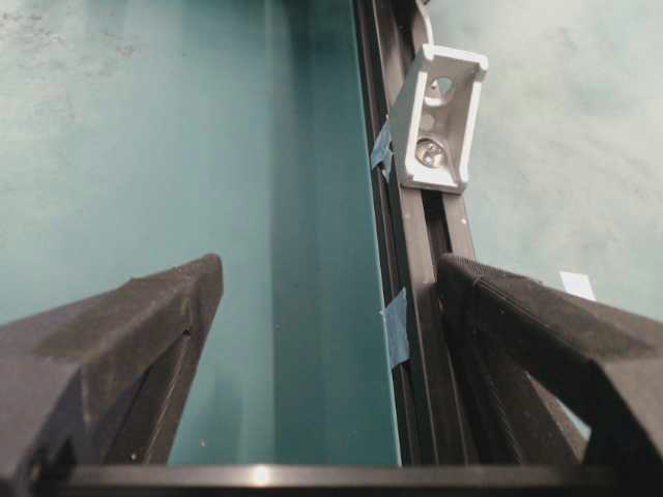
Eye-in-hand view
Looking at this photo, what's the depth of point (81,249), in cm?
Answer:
That's 18.5 cm.
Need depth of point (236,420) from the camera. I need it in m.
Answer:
Maybe 0.167 m.
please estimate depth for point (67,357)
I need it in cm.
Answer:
That's 9.2 cm.
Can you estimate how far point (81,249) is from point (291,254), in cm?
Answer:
That's roughly 6.1 cm.
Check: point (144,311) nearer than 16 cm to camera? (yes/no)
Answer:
yes
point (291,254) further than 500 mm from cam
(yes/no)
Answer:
no
